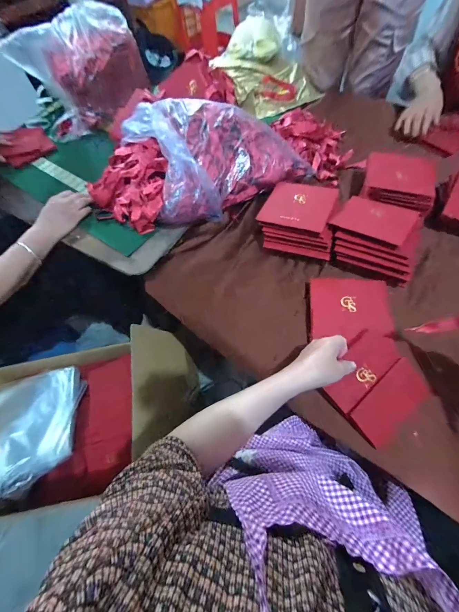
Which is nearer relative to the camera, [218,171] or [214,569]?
[214,569]

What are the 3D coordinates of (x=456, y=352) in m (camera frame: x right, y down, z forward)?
(0.433, 0.089, 0.495)

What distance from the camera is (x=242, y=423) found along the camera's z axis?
13.86 inches

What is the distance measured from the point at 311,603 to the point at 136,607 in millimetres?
104

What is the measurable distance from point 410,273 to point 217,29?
236.7 centimetres

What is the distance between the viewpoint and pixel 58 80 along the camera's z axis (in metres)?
0.728

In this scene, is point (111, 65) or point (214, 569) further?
point (111, 65)

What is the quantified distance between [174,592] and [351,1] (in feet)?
4.599

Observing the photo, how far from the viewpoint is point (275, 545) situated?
8.00 inches

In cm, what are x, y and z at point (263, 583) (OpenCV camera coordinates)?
(2.2, 17.9, 16.8)

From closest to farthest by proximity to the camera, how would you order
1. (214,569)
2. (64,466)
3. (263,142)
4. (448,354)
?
1. (214,569)
2. (448,354)
3. (263,142)
4. (64,466)

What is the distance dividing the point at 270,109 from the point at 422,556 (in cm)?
108.8

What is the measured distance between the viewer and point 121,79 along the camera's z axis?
2.683 ft

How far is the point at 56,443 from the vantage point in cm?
70.3

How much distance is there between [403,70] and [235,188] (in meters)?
0.776

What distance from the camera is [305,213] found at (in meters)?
0.546

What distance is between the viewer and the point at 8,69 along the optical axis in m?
0.810

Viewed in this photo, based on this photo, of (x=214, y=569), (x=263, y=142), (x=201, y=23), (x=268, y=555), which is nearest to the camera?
(x=214, y=569)

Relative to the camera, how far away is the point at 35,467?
25.44 inches

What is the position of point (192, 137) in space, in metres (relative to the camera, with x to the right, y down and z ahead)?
(-0.081, -0.373, 0.574)

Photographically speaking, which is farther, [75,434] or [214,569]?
[75,434]

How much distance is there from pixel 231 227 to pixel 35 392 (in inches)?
28.07

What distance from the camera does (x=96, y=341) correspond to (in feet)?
3.502
